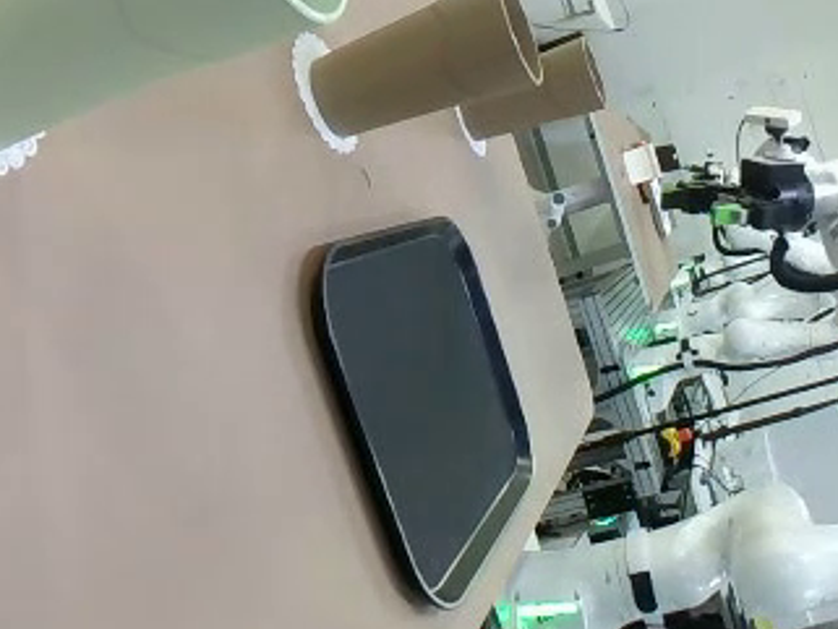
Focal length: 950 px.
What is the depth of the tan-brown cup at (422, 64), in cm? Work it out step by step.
Real span ≈ 7.4 cm
Opposite edges: (410, 17), (435, 110)
Span in the image = √((435 - 410)² + (110 - 17)²) = 96 px
Distance from the camera = focal length × real span / span in the image = 950 × 7.4 / 96 = 73.2 cm
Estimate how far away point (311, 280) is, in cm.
61.3
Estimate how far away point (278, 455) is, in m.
0.508
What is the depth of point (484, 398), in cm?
92.2
